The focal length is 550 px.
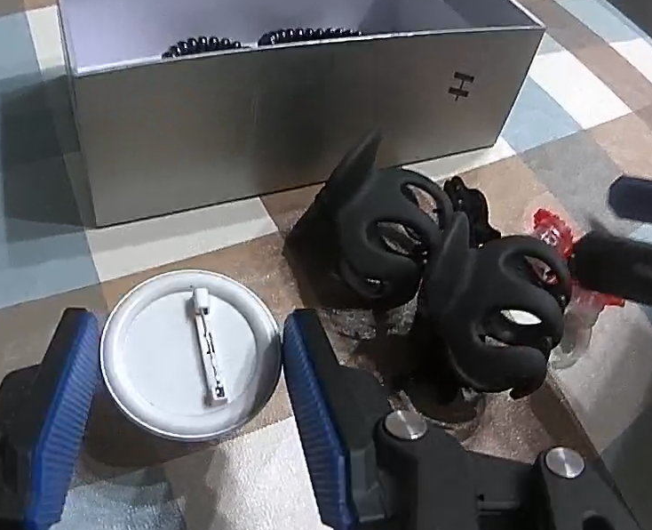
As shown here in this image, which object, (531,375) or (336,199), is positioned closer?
(531,375)

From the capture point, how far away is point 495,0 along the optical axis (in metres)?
0.215

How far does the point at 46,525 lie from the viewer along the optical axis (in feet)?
0.216

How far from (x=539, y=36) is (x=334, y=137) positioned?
9.9cm

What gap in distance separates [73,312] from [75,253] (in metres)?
0.067

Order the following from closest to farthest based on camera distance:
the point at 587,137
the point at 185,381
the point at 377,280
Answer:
the point at 185,381 → the point at 377,280 → the point at 587,137

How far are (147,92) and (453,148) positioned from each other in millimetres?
140

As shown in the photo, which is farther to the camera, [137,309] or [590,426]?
[590,426]

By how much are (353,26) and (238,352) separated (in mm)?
211

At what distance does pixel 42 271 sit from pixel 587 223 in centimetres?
22.5

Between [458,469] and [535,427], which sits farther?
[535,427]

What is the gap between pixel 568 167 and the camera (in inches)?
9.91

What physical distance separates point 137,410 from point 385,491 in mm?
61

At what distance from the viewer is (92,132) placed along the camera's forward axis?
5.59 inches

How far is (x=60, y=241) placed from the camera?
0.170 m

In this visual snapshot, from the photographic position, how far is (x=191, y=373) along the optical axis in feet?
0.394

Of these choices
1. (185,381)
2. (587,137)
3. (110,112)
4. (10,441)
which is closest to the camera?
(10,441)

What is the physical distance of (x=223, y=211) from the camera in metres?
0.193

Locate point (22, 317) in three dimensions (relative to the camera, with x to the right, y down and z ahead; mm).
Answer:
(-93, 19, 151)

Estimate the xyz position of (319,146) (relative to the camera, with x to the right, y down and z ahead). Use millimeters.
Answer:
(-2, -42, 192)

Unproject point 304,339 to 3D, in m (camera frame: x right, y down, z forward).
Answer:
(-0.004, 0.015, 0.111)

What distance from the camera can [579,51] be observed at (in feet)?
1.104

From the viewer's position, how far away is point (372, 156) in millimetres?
169
